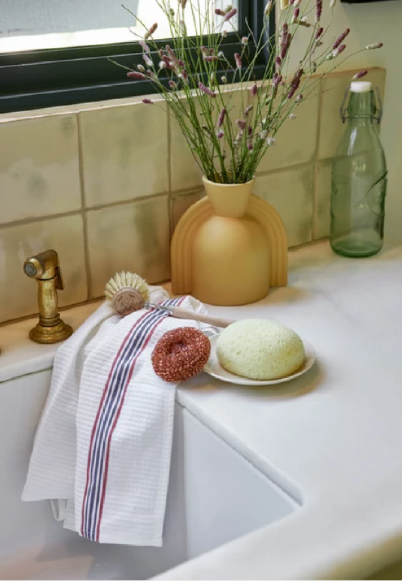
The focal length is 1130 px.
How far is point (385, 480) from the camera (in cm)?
140.8
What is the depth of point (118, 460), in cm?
159.8
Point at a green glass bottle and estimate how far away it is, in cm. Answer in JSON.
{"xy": [359, 179], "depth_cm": 200.6}
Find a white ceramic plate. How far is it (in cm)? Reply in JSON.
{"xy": [244, 381], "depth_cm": 157.8}
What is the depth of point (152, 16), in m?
1.90
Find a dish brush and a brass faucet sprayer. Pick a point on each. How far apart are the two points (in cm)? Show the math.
Dish brush: pixel (138, 299), depth ≈ 173.3 cm
Brass faucet sprayer: pixel (48, 298), depth ≈ 170.4 cm
Gap across the image ≈ 13.4 cm
Depth gap = 173.3 - 170.4 = 2.9 cm
Straight-line distance = sqrt(gap across the image^2 + depth gap^2) = sqrt(13.4^2 + 2.9^2) = 13.7 cm
